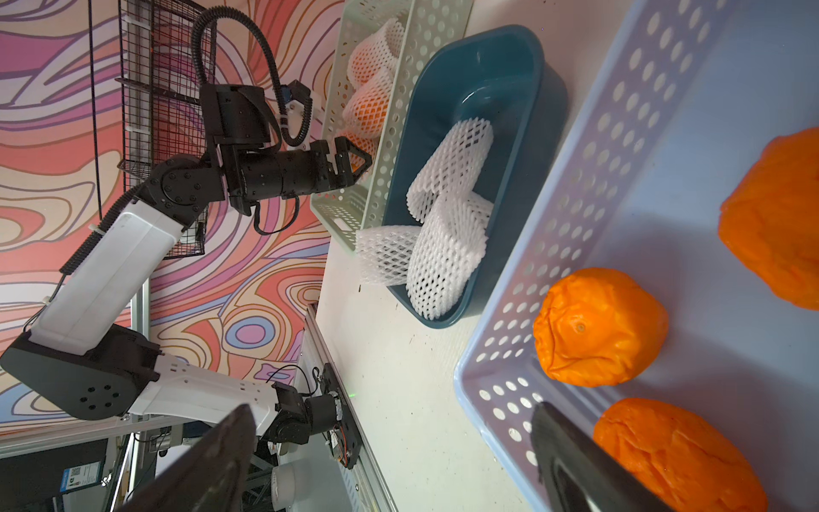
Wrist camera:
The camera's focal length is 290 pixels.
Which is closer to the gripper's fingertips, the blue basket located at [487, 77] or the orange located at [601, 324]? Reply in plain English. The orange is closer.
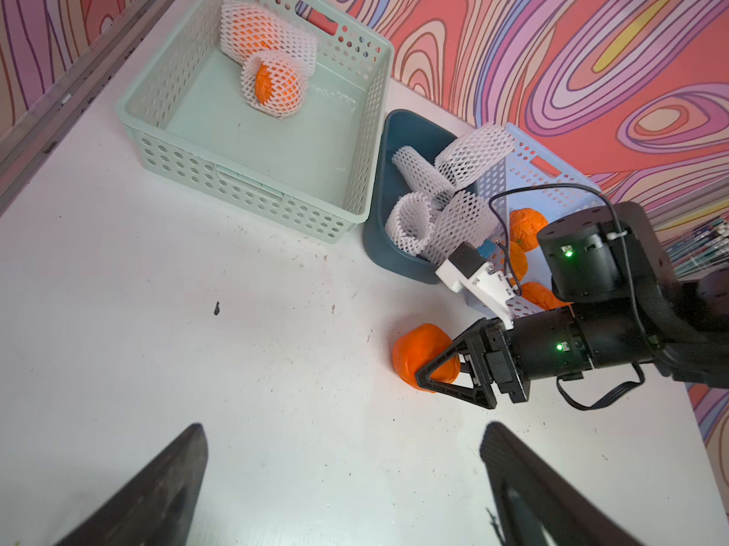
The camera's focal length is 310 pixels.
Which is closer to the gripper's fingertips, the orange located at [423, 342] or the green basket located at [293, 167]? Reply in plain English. The orange is closer.
